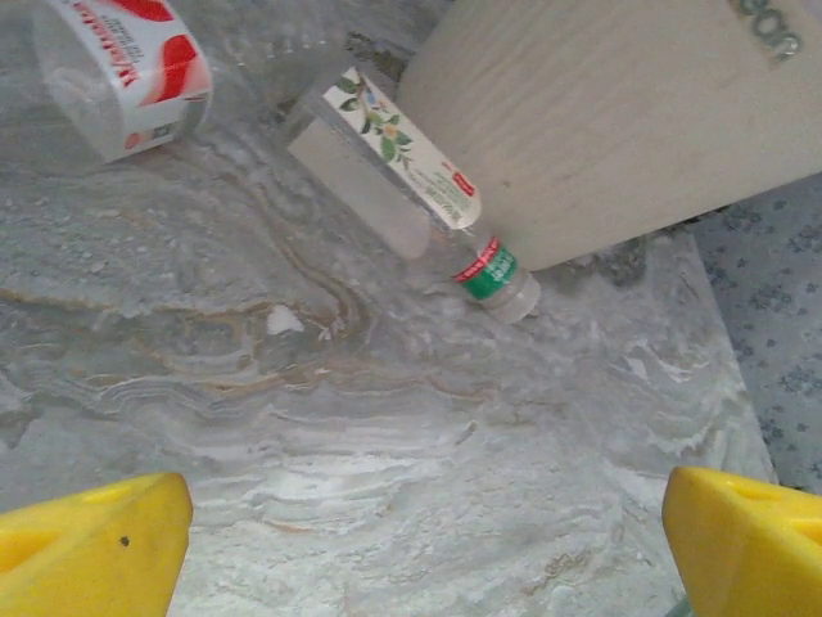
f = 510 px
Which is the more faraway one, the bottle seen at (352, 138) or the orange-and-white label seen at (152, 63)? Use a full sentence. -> Checking the bottle seen at (352, 138) against the orange-and-white label seen at (152, 63), the farther from the camera turns out to be the bottle.
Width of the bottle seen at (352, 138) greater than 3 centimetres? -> yes
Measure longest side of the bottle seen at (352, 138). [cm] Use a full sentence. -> The actual length of the bottle seen at (352, 138) is close to 20.1 centimetres.
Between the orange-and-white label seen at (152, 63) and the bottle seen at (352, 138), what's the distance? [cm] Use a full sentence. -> The orange-and-white label seen at (152, 63) and the bottle seen at (352, 138) sit about 10.5 centimetres from each other.
